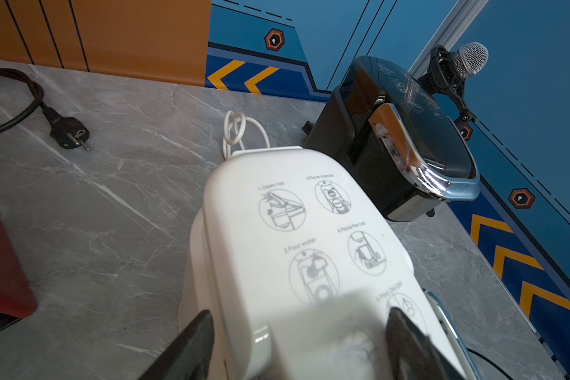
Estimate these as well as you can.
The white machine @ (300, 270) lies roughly 0.7 in from the fingertips.
